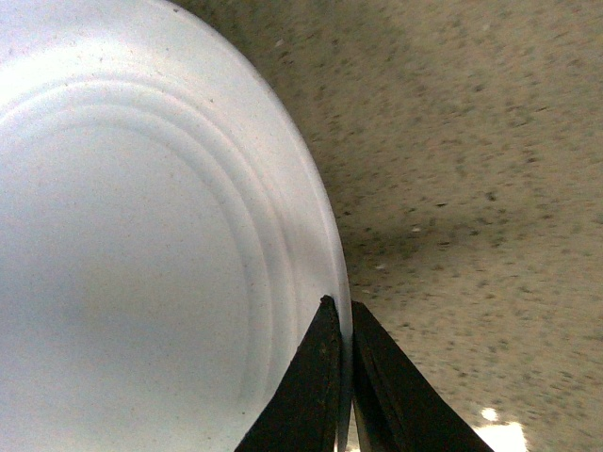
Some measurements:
Which lies at the greater depth: point (331, 260) or point (178, 247)? point (178, 247)
Which of these two is further from the camera: point (455, 23), point (159, 97)? point (455, 23)
Figure out whether point (141, 330) or point (419, 217) is nearer the camera. point (141, 330)
distance camera point (63, 202)
Measure in millimetres. Digits only. 136
Judging from the image, how far is point (159, 97) from point (331, 260)? Measure in millimetres. Digits only. 87
Quick check: how far is point (63, 202) from point (455, 23)? Measure in millimetres. Digits only. 169
